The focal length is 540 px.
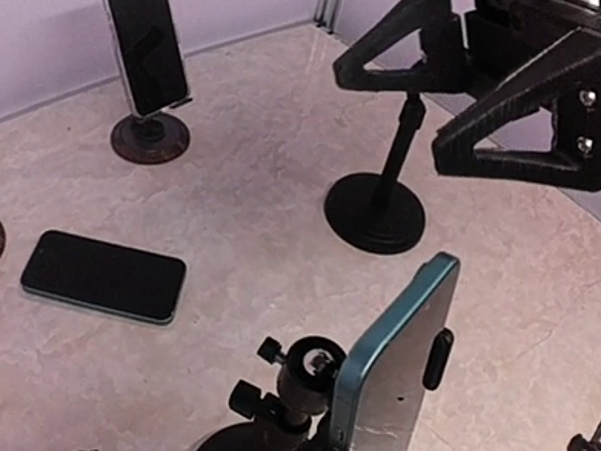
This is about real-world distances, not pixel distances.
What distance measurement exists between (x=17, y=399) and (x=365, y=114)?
555mm

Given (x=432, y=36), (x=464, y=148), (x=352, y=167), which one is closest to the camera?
(x=464, y=148)

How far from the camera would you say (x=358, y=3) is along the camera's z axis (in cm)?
91.3

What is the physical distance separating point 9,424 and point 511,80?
408mm

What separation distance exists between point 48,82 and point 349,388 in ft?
2.095

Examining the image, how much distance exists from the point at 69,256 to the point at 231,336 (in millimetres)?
168

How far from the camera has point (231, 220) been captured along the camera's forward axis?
0.552m

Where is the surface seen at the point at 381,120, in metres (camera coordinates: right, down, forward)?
(0.111, -0.144, 0.732)

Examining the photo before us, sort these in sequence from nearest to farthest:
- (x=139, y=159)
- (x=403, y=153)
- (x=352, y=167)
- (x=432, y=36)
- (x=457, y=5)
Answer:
(x=432, y=36), (x=403, y=153), (x=139, y=159), (x=352, y=167), (x=457, y=5)

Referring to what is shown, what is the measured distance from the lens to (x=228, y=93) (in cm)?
71.3

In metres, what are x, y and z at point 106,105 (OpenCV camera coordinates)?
(-0.246, -0.150, 0.648)

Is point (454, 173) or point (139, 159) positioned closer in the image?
point (454, 173)

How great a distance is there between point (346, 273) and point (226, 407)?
0.184 meters

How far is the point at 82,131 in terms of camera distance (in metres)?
0.608

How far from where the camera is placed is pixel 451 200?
0.639 metres

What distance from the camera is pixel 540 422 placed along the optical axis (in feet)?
1.453

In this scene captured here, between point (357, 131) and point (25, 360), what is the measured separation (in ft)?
1.595

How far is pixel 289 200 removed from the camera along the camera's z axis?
58.9 cm

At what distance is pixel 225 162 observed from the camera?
61.4 cm

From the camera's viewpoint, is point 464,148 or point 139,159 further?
point 139,159

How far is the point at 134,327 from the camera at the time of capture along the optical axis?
44.7 cm

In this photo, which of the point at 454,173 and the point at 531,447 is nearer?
the point at 454,173

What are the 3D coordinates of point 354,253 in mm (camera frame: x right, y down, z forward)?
(55, 28, 552)
